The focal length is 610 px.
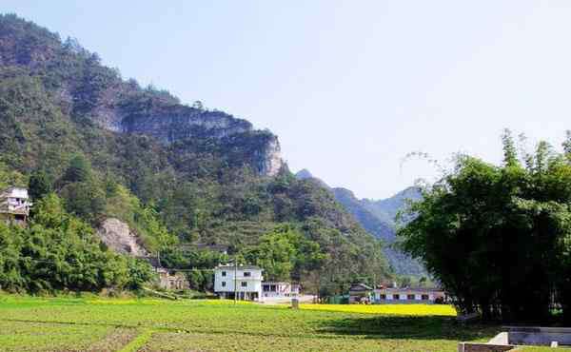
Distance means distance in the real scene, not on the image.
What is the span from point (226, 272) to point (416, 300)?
22.7 metres

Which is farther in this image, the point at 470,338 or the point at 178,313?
the point at 178,313

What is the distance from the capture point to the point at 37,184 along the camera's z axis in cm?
7631

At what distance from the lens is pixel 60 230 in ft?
210

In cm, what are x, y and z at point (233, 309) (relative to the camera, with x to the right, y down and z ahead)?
(-335, 863, 3928)

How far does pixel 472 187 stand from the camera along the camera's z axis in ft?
81.5

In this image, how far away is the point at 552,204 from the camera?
74.1 ft

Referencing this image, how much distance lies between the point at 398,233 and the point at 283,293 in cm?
5204

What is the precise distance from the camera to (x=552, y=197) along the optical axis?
23500mm

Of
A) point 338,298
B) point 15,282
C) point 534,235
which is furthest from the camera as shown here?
point 338,298

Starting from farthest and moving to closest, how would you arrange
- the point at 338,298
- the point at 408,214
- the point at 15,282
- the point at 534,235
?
the point at 338,298, the point at 15,282, the point at 408,214, the point at 534,235

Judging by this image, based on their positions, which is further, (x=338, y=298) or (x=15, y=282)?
(x=338, y=298)

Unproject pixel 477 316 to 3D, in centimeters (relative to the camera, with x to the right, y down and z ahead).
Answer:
(809, 593, 2570)

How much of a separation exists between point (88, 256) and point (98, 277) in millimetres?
2829

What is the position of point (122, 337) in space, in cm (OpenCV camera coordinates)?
(-524, 518, 1955)

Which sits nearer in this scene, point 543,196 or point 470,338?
point 470,338

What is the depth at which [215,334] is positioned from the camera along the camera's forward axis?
2098 centimetres

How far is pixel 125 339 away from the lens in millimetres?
19031

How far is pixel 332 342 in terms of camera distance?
714 inches

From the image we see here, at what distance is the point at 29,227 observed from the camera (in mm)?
61125

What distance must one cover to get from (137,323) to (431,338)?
11809mm

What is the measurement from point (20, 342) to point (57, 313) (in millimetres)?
13958

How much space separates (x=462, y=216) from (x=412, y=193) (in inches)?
435
